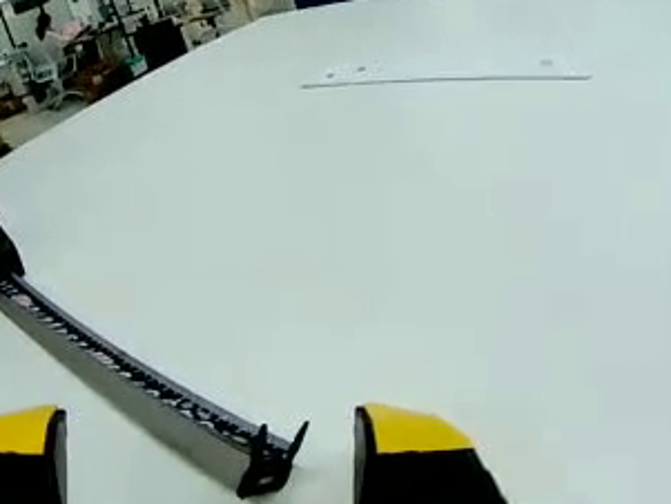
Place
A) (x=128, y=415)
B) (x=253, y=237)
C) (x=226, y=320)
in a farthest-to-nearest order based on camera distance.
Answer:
(x=253, y=237) > (x=226, y=320) > (x=128, y=415)

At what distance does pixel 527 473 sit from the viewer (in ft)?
0.426

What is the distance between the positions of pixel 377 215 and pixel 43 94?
5.307 m

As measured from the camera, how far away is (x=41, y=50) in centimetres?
401.4

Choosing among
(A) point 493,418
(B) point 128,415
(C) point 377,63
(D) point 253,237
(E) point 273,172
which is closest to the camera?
(A) point 493,418

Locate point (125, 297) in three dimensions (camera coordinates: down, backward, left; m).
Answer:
(0.027, -0.241, 0.113)

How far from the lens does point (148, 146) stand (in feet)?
1.449

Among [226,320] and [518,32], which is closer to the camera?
[226,320]

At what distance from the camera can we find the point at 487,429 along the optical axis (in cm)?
14.7

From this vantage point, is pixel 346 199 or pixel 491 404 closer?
pixel 491 404

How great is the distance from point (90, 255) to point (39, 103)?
5244mm

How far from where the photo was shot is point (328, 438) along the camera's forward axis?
157 mm

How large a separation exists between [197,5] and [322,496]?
5.614 m

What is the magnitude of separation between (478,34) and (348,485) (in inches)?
21.09

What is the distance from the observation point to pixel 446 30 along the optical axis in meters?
0.567

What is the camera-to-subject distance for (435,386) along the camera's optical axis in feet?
0.545

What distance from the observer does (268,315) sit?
0.213 meters

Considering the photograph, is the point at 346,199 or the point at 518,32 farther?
the point at 518,32

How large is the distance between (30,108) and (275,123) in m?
5.405

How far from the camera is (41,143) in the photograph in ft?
1.869

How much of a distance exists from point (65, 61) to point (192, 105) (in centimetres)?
470.9

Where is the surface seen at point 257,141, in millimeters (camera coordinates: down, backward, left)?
(-92, -384, 64)

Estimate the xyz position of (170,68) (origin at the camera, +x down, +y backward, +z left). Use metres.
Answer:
(-0.338, -0.780, 0.294)
